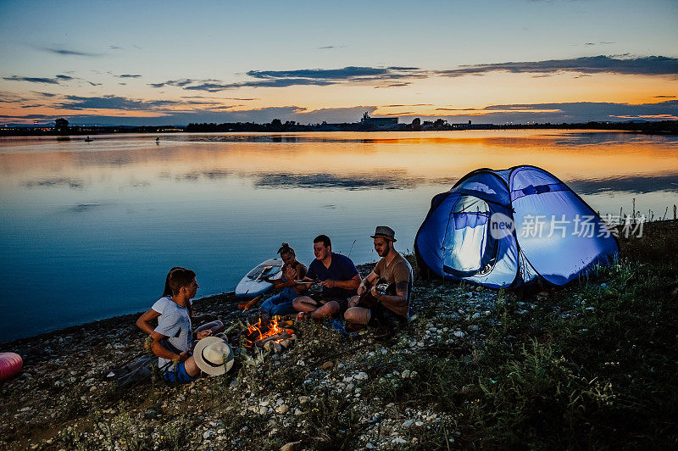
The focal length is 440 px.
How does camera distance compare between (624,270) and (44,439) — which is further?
(624,270)

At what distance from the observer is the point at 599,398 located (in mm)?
4594

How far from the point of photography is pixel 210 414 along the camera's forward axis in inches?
217

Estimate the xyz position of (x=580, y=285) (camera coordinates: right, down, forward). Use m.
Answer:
(4.79, 1.18, 8.75)

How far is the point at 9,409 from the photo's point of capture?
595cm

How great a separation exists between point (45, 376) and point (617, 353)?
8197mm

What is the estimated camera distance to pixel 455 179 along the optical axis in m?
33.4

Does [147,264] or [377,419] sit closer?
[377,419]

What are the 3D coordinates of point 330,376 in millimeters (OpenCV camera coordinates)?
(-122, 2079, 6070)

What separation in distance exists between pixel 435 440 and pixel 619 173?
1423 inches

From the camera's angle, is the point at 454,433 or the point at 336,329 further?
the point at 336,329

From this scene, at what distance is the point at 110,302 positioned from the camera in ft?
37.0

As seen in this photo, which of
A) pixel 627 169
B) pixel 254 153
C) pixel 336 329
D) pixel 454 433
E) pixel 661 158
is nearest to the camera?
pixel 454 433

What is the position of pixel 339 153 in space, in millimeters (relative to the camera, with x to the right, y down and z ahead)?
(59, -10074, 61406)

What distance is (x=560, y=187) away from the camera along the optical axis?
9625mm

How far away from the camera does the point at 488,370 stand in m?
5.66

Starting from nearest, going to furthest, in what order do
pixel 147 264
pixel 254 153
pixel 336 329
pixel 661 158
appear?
1. pixel 336 329
2. pixel 147 264
3. pixel 661 158
4. pixel 254 153

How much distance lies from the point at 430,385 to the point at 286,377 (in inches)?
77.5

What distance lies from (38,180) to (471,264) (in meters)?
33.2

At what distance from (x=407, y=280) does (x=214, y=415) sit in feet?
11.3

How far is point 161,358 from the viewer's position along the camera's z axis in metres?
6.26

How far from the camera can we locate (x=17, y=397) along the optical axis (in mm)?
6293

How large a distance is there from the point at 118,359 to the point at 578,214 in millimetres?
9391
